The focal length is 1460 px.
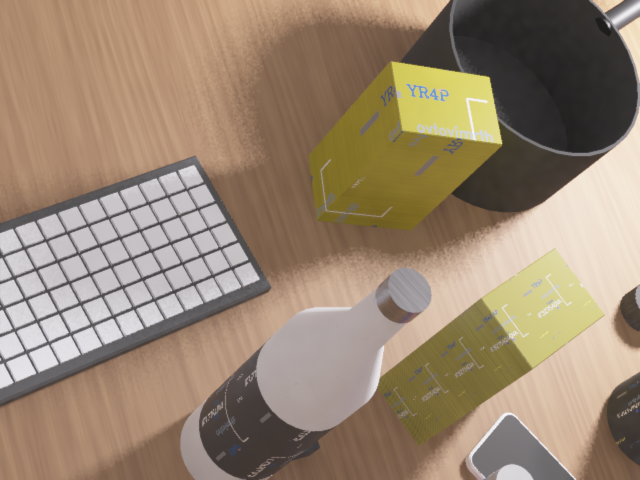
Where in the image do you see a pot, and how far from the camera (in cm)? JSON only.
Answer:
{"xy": [539, 89], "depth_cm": 144.4}

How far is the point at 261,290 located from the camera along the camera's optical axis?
1191mm

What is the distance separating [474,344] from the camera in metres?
1.100

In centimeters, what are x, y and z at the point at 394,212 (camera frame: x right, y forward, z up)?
(6.4, 126.3, 2.4)

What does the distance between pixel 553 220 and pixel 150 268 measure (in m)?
0.424

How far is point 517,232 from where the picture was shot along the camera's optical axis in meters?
1.355

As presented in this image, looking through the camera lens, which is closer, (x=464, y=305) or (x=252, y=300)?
(x=252, y=300)

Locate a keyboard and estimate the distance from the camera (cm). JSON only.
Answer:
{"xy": [116, 274], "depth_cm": 113.8}

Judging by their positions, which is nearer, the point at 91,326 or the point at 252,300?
the point at 91,326

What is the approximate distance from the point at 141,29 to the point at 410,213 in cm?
28.3

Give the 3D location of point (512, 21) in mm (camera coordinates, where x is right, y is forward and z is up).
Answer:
(186, 1413, 211)

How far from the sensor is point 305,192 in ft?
4.167

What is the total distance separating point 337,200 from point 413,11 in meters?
0.280

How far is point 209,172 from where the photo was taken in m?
1.236

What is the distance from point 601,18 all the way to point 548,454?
412 mm

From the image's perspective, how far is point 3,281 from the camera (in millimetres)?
1095

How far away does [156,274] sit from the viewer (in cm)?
115.4

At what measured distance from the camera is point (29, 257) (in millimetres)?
1113
